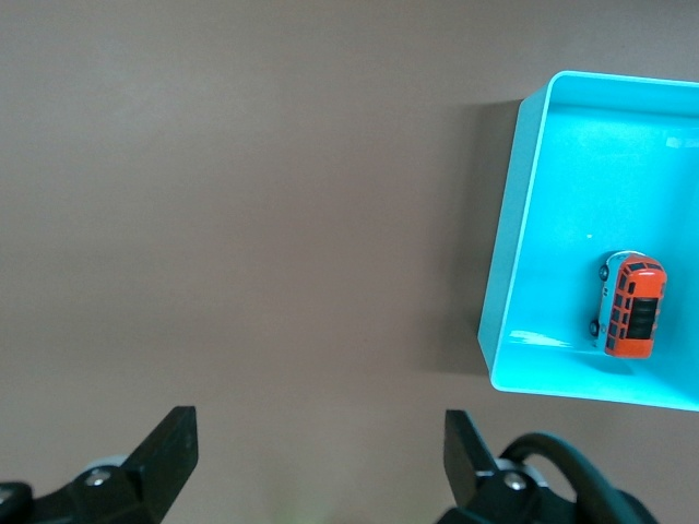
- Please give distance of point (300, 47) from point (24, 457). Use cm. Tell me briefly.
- Point (24, 457) lies at a distance from point (300, 47) of about 69.3 centimeters.
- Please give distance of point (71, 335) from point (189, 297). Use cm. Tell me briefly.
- Point (189, 297) lies at a distance from point (71, 335) of about 17.8 centimeters.
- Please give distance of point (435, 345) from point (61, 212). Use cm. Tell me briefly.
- Point (61, 212) lies at a distance from point (435, 345) of about 50.2 centimeters.
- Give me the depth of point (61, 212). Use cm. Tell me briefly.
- Seen from the camera, point (61, 212) lies at a depth of 52.3 centimeters.
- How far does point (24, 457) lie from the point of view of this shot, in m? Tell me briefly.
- From the lens, point (24, 457) is about 0.616 meters away.
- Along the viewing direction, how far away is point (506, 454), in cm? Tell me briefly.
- Point (506, 454) sits 13.8 centimeters from the camera.
